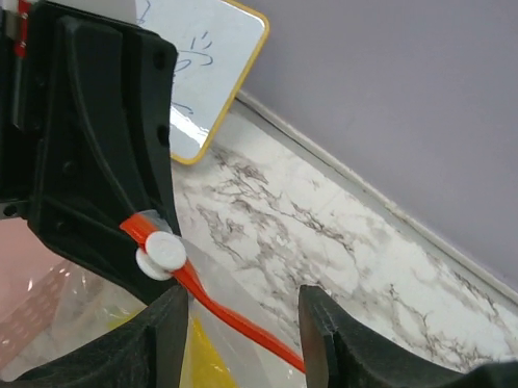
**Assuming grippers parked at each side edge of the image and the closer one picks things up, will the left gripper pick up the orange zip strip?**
yes

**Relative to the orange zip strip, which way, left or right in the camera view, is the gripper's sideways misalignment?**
right

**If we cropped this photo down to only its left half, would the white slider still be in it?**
yes

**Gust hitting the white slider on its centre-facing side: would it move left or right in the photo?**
left

